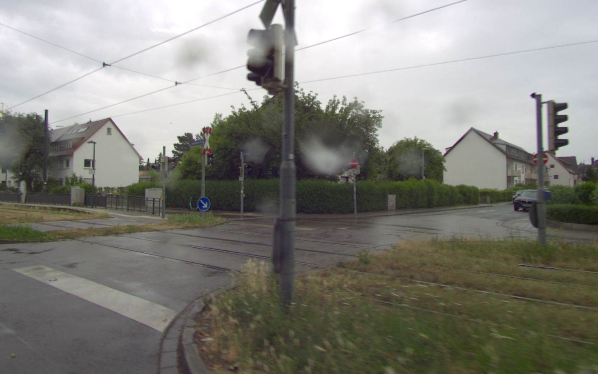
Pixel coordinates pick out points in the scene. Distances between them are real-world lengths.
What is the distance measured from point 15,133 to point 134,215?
4281cm

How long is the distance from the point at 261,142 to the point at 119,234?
14.0 metres

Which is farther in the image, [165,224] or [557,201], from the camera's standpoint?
[557,201]

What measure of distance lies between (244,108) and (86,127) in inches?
1835

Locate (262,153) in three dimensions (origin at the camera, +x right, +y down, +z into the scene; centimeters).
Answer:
(-253, -225, 2647)

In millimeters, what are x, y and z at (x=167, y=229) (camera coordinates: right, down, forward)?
(-4780, 1502, 13795)

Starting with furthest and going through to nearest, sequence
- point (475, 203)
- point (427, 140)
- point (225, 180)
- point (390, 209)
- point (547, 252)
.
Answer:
point (475, 203), point (427, 140), point (225, 180), point (390, 209), point (547, 252)

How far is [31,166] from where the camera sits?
50.8 meters

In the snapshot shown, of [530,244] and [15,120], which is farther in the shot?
[15,120]

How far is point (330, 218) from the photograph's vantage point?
2395cm

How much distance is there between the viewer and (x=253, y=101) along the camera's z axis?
80.8 ft

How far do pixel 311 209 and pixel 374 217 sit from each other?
14.4 ft

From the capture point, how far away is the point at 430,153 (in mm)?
38623

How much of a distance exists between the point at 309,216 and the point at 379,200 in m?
6.42

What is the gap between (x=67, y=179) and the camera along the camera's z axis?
1802 inches

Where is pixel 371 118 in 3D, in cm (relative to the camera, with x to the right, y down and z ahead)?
(460, -428, 2511)

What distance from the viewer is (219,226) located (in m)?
14.8

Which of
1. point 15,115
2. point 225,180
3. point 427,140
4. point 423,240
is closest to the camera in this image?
point 423,240

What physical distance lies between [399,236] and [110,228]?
410 inches

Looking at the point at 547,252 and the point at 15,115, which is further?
the point at 15,115

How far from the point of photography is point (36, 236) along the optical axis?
10414mm

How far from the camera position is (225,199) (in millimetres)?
26655

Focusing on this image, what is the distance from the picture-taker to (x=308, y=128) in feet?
78.2
